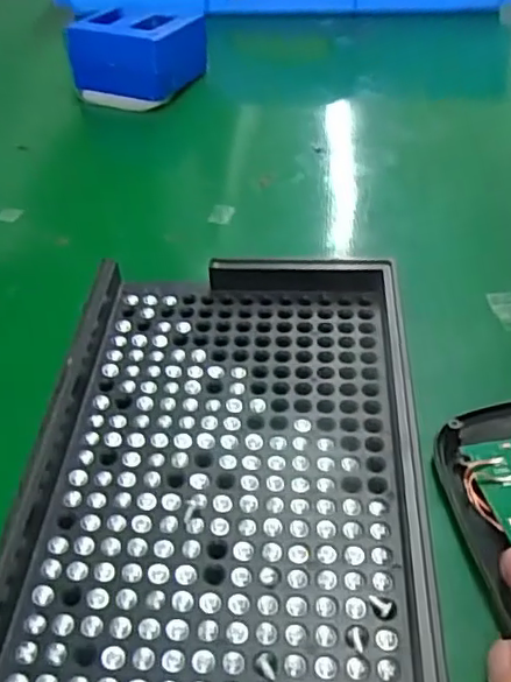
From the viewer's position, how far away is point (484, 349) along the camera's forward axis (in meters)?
0.295

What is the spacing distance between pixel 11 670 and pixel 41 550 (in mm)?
26

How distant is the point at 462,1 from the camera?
405 millimetres

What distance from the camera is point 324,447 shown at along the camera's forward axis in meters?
0.171

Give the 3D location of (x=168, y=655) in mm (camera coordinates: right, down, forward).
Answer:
(-17, 62, 136)

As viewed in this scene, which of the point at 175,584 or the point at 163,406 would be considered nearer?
the point at 175,584

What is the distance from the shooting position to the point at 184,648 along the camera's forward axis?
0.137 metres

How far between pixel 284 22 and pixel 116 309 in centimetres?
28.9

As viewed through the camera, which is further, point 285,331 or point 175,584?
point 285,331

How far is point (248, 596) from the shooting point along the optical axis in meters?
0.144

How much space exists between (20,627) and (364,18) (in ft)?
1.274

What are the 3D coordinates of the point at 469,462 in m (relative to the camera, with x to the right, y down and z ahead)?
(0.055, 0.031, 0.176)

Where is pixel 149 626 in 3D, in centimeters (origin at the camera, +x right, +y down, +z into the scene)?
(-2.2, 5.8, 14.1)

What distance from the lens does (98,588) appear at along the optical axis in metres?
0.147

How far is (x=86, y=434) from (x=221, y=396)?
36mm

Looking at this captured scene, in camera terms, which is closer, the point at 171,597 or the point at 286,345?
the point at 171,597

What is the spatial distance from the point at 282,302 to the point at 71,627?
4.27 inches

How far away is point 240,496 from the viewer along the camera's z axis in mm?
162

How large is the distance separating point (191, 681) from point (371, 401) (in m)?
0.081

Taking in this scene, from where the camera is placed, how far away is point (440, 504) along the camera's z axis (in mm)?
177

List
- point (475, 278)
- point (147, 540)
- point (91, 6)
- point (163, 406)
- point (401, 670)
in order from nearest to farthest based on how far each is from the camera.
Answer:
point (401, 670), point (147, 540), point (163, 406), point (475, 278), point (91, 6)

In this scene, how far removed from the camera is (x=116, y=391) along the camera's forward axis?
188 mm

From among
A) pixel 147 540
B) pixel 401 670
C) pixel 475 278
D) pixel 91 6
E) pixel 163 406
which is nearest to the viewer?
pixel 401 670
